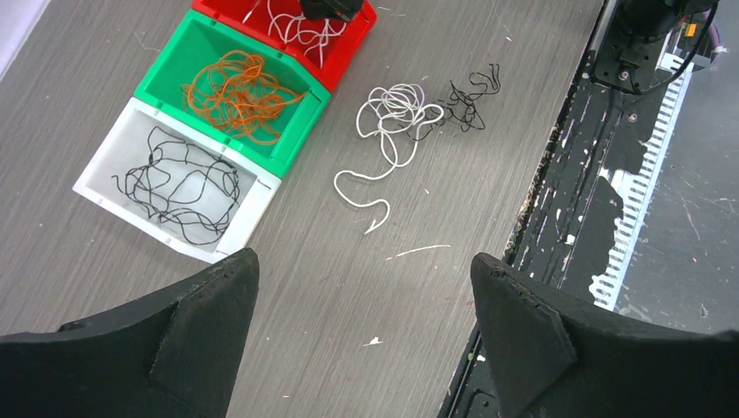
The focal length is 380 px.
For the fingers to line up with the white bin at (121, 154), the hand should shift 0.276 metres left.
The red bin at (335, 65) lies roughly 0.361 metres from the fingertips.
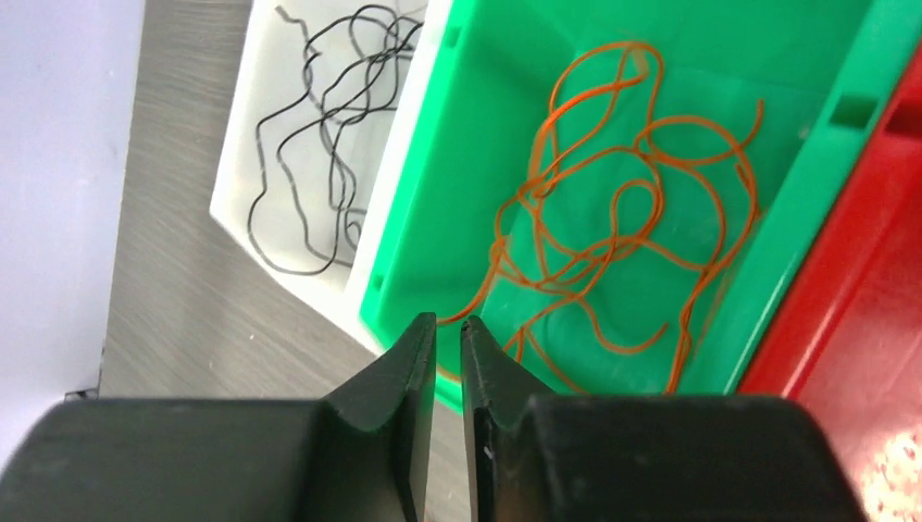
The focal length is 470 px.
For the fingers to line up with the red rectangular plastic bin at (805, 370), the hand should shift 0.081 metres right.
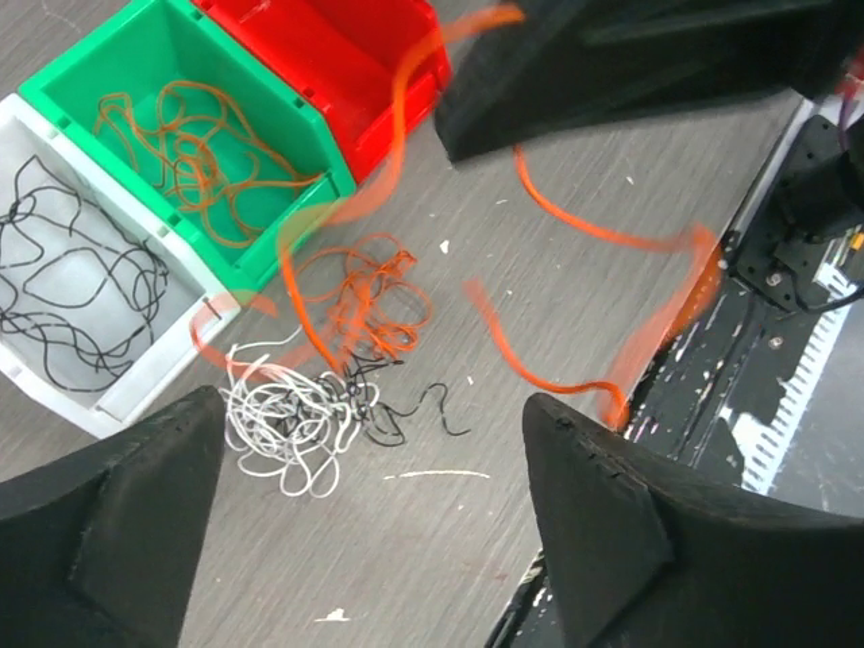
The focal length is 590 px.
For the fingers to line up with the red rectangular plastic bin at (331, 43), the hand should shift 0.037 metres left.
